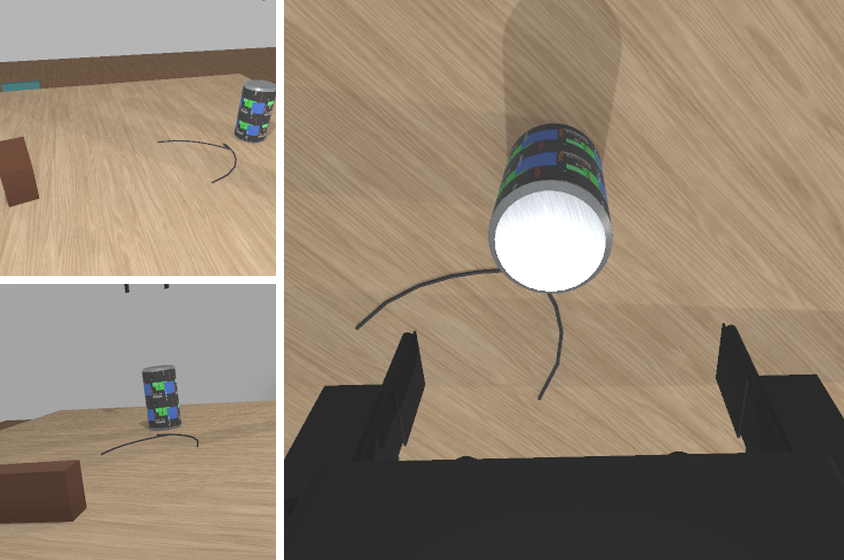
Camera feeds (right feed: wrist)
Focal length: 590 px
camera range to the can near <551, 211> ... 30.1 centimetres
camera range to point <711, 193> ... 42.4 centimetres
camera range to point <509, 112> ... 39.7 centimetres
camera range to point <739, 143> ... 40.7 centimetres
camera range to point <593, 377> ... 50.5 centimetres
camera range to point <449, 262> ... 45.2 centimetres
